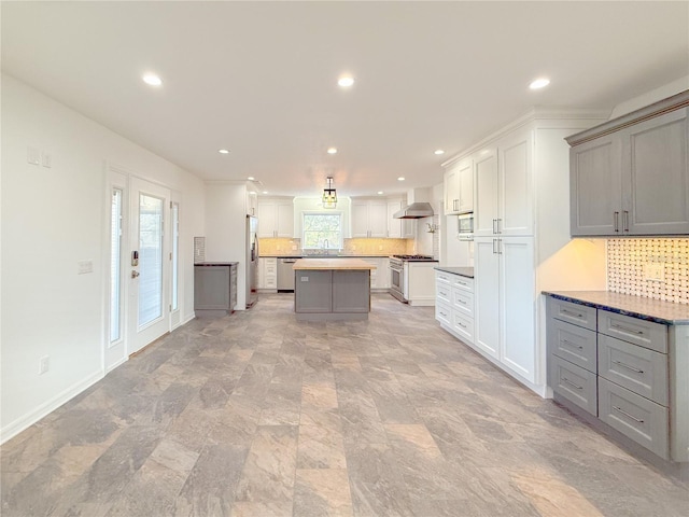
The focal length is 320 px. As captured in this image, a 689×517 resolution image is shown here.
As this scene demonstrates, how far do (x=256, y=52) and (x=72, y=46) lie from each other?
108cm

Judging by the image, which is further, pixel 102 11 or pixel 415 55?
pixel 415 55

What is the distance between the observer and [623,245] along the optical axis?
2.70m

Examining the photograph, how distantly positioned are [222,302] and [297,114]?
3929 millimetres

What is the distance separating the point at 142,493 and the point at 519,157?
3.71 m

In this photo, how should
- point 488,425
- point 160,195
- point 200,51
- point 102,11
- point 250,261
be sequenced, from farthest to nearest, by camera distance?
point 250,261 > point 160,195 > point 488,425 > point 200,51 > point 102,11

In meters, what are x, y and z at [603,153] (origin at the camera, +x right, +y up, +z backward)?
(1.97, 0.80, -2.46)

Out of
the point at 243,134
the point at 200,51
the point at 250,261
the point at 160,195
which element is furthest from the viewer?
the point at 250,261

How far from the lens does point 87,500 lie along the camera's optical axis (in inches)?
64.5

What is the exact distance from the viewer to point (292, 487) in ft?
5.68

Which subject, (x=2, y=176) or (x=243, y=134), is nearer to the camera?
(x=2, y=176)

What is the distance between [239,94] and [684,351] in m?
3.35

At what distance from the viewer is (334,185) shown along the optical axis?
21.7 ft

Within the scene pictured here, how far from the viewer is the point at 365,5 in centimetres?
159

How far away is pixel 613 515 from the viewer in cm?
156

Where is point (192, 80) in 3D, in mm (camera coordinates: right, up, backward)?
(-1087, 1272, -2305)

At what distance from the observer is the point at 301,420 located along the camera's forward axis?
7.86 feet

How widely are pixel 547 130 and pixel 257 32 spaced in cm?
247

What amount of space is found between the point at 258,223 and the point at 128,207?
16.4ft

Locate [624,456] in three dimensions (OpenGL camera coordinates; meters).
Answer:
(1.76, -1.24, -2.03)

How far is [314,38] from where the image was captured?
6.04 ft

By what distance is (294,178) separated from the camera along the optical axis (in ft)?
19.1
